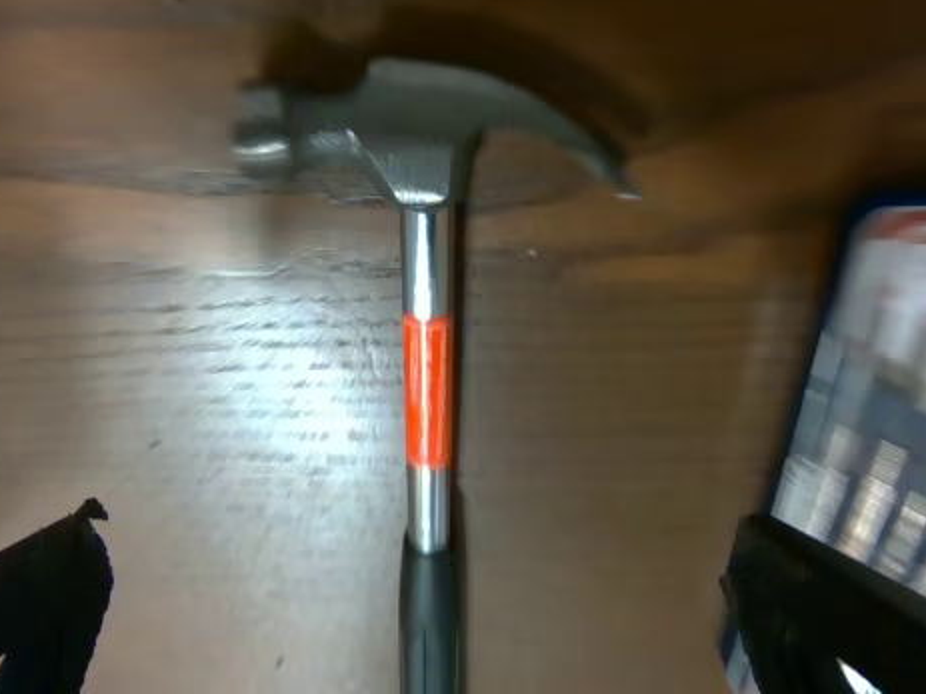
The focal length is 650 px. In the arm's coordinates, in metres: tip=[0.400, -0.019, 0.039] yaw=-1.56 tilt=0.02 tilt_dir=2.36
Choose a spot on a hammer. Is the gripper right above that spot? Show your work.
Hammer: pixel (419, 375)
Where the gripper would land: (415, 416)
Gap right in the picture ≈ 0.001 m
Gap up in the picture ≈ 0.009 m
Picture right, in the arm's axes = (cos(yaw), sin(yaw)) = (cos(-1.56), sin(-1.56)) = (0.011, -1.000)
Picture up, in the arm's axes = (-sin(yaw), cos(yaw)) = (1.000, 0.011)
Move = gap right * picture right + gap up * picture up = 0.001 * (0.011, -1.000) + 0.009 * (1.000, 0.011) = (0.009, -0.001) m
Goal = tip + move = (0.400, -0.019) + (0.009, -0.001) = (0.409, -0.020) m
Distance to move = sqrt(0.009^2 + (-0.001)^2) = 0.009 m
Lined up (within 0.02 m)? 0.009 < 0.02, so yes
